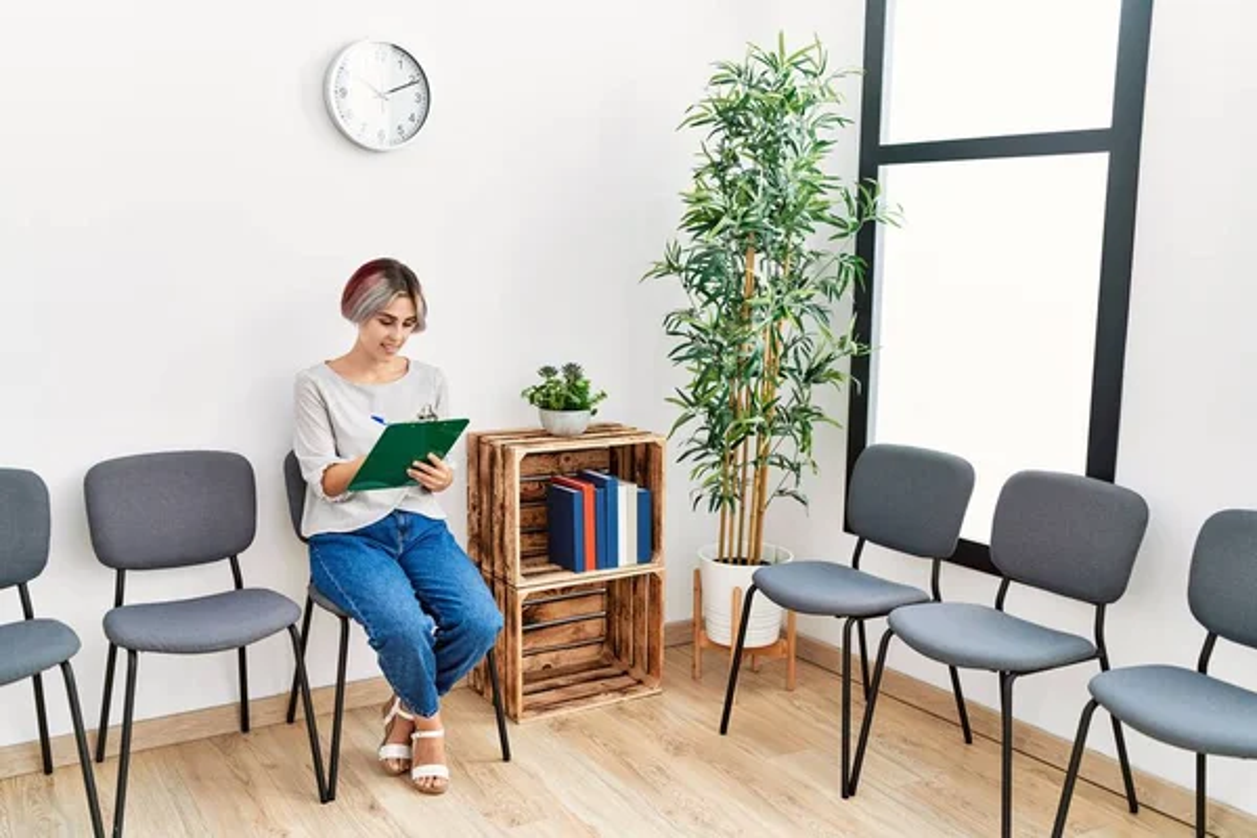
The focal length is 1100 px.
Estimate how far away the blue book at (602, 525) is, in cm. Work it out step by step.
Edges: (596, 471), (615, 567)
True span ≈ 30.3 cm
Apparent span = √((615 - 596)² + (567 - 471)²) = 98 px
Distance from the camera = focal length × true span / apparent span = 1100 × 30.3 / 98 = 340.1 cm
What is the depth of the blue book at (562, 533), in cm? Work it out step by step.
Edges: (564, 487), (565, 570)
True span ≈ 25.4 cm
Apparent span = √((565 - 564)² + (570 - 487)²) = 83 px
Distance from the camera = focal length × true span / apparent span = 1100 × 25.4 / 83 = 336.6 cm
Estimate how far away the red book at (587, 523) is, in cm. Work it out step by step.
Edges: (558, 475), (594, 570)
True span ≈ 31.1 cm
Apparent span = √((594 - 558)² + (570 - 475)²) = 102 px
Distance from the camera = focal length × true span / apparent span = 1100 × 31.1 / 102 = 335.4 cm
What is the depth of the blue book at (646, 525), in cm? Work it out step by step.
Edges: (645, 487), (645, 562)
True span ≈ 23.7 cm
Apparent span = 562 - 487 = 75 px
Distance from the camera = focal length × true span / apparent span = 1100 × 23.7 / 75 = 347.6 cm
